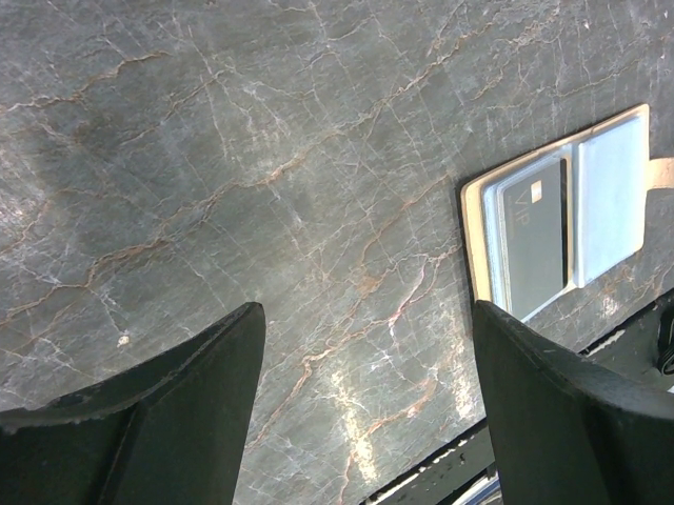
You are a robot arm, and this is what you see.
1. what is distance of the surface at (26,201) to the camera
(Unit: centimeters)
It's roughly 15.2 centimeters from the lens.
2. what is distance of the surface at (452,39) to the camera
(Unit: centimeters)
It's roughly 20.0 centimeters from the lens.
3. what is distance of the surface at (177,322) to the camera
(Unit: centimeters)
It's roughly 18.6 centimeters from the lens.
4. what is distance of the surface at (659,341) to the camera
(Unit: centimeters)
It's roughly 37.9 centimeters from the lens.
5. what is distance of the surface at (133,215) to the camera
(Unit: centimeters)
It's roughly 16.7 centimeters from the lens.
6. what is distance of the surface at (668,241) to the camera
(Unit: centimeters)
It's roughly 33.8 centimeters from the lens.
